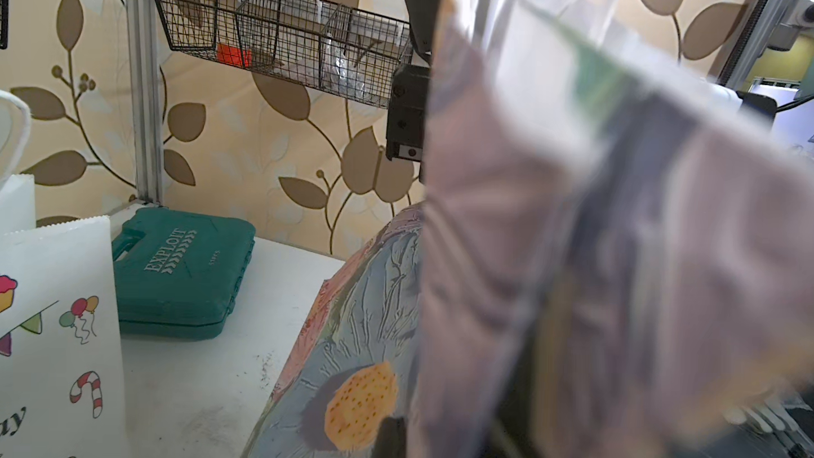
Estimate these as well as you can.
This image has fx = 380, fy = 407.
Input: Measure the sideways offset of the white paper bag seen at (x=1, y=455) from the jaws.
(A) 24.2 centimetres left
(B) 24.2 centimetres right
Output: A
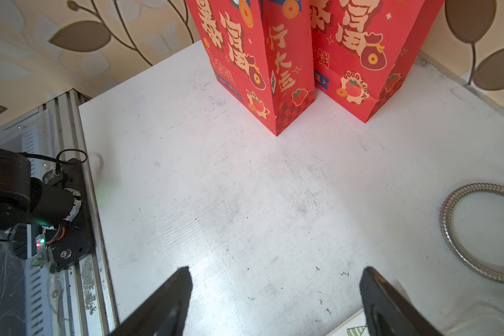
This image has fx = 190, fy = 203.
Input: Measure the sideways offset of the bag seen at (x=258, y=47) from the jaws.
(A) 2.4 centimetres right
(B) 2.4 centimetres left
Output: B
